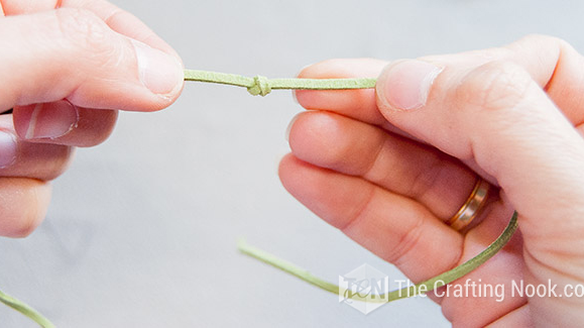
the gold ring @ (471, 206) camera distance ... 21.9 centimetres
